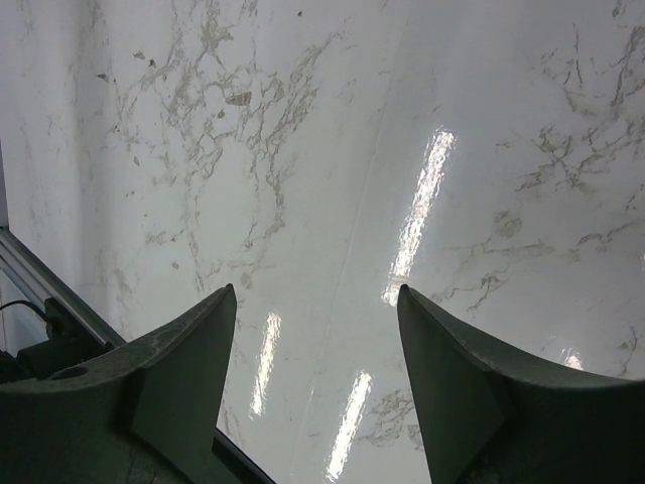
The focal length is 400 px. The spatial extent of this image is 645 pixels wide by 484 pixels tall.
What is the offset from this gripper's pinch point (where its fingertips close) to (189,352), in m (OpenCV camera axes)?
(-0.031, 0.006, -0.051)

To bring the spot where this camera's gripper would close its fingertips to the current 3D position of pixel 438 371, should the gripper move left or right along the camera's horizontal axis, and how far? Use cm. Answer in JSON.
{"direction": "right", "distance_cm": 3.2}

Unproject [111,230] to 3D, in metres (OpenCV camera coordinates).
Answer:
(-0.226, -0.014, 0.423)

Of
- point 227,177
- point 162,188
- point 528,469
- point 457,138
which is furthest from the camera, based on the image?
point 162,188

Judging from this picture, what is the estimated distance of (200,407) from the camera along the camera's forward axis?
0.348 ft

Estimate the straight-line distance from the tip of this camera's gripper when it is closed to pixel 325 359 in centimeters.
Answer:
14.2

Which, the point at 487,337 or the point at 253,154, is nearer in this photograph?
the point at 487,337

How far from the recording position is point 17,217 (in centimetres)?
58.3

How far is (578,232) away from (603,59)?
7.1 cm

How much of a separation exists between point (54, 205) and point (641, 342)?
58.6cm

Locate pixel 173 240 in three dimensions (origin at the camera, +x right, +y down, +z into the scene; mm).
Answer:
(-133, -2, 356)

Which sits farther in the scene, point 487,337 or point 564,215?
point 564,215

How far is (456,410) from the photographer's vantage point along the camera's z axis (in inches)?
3.48

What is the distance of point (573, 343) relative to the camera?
18.3 centimetres

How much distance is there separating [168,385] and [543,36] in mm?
193

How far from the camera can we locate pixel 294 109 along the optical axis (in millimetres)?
250

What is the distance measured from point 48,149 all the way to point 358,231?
0.44 m

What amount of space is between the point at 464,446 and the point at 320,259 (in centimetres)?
18.3

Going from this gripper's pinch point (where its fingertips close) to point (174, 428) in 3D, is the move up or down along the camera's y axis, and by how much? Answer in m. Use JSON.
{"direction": "down", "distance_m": 0.021}

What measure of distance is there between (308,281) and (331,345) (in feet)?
0.15

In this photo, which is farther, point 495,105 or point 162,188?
point 162,188

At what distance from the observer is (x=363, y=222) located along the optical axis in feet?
0.78

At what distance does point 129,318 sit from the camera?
438 millimetres

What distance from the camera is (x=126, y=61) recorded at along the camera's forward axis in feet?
1.13

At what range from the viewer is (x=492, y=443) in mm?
69

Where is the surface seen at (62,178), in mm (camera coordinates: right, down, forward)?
(-309, -77, 468)

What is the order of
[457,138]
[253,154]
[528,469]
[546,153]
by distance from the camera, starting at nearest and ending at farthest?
[528,469]
[546,153]
[457,138]
[253,154]
